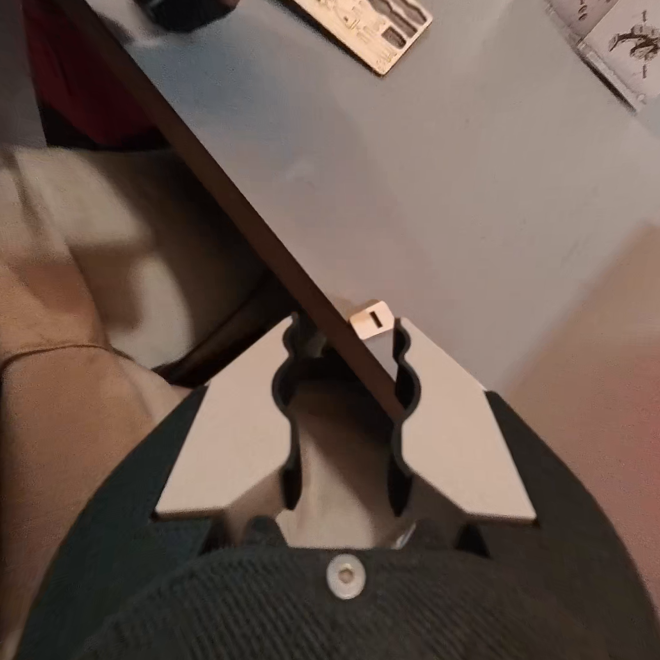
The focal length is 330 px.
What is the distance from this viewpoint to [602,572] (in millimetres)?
49

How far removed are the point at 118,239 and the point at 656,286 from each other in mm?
396

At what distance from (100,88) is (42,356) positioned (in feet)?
2.894

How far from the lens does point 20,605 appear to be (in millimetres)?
140

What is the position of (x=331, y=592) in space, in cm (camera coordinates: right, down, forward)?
(0.1, 3.9, 4.7)

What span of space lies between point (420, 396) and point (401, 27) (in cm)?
29.8

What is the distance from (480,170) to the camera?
0.755 ft

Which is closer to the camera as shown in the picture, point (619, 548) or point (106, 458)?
point (619, 548)

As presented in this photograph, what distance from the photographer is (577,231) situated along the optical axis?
0.236 meters

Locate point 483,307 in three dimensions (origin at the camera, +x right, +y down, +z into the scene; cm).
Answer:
(9.1, -1.2, 19.0)

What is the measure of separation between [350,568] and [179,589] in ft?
0.083

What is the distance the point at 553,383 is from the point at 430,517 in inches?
6.27

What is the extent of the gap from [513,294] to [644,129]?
28.2 centimetres

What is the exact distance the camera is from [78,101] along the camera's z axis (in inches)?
31.61

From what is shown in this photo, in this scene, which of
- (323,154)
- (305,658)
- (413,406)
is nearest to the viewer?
(305,658)

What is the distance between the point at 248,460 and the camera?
2.81 inches

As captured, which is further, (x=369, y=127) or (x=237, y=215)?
(x=369, y=127)

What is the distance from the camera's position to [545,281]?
0.210 m

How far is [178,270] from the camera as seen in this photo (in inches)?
10.71

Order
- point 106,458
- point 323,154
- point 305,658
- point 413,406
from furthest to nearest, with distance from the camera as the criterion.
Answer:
1. point 323,154
2. point 106,458
3. point 413,406
4. point 305,658

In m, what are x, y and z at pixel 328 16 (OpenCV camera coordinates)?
(0.001, -0.208, 0.233)

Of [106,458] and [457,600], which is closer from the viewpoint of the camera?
[457,600]

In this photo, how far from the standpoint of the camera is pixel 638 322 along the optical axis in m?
0.219
